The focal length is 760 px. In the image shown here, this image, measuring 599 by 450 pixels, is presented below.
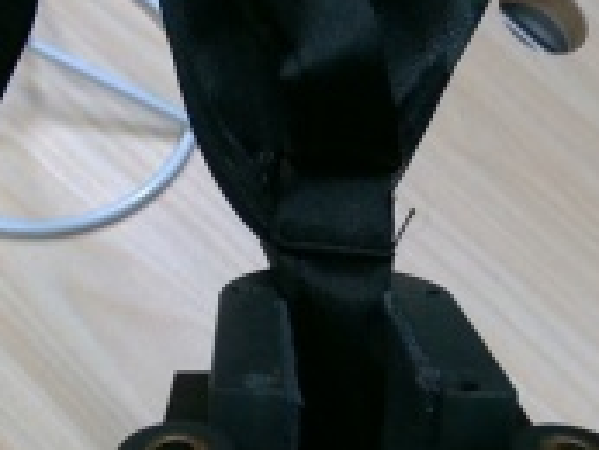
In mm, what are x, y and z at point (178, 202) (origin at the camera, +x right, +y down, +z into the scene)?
(-48, -8, 296)

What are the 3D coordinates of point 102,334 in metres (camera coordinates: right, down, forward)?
(-0.071, 0.039, 0.265)

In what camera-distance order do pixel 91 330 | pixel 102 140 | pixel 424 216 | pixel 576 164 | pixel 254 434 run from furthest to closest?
pixel 576 164
pixel 424 216
pixel 102 140
pixel 91 330
pixel 254 434

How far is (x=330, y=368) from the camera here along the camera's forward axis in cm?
9.4

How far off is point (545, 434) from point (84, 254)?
228mm

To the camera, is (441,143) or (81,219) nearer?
(81,219)

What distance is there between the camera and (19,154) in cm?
28.8

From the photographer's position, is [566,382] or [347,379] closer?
[347,379]

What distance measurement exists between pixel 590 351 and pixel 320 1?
0.264 meters

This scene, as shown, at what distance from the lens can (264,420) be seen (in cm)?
7.4

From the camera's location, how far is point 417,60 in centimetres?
9.9

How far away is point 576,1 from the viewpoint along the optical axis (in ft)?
1.325

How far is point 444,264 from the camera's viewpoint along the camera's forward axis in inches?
12.39

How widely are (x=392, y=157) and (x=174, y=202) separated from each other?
20.9cm

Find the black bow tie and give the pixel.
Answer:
[316,64]

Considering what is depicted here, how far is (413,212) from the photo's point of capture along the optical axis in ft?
1.053

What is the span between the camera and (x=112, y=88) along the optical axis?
29.5 cm

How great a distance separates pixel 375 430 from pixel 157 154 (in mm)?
227
